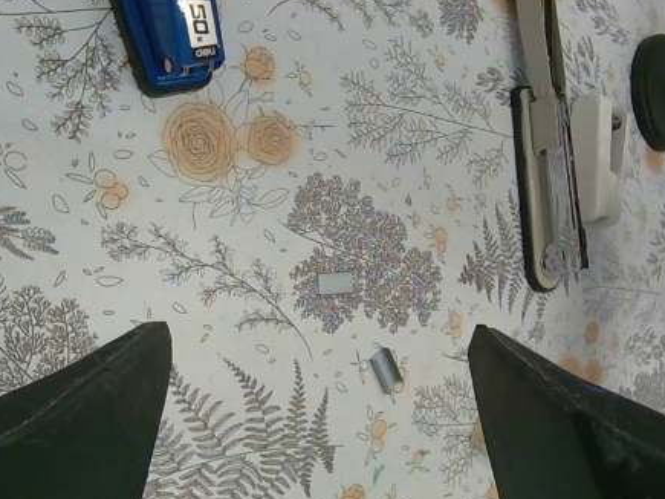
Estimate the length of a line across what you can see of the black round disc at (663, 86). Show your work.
Actual span: about 11.2 cm
Edge pixels: (663, 35), (663, 150)
Apparent span = 150 - 35 = 115 px
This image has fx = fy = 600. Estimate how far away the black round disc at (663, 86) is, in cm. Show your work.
Depth = focal length * actual span / apparent span = 600 * 11.2 / 115 = 58.4 cm
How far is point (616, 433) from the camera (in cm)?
8.1
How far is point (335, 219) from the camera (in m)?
0.346
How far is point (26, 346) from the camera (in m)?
0.246
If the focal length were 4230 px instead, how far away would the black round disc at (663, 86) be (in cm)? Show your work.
Depth = focal length * actual span / apparent span = 4230 * 11.2 / 115 = 412.0 cm
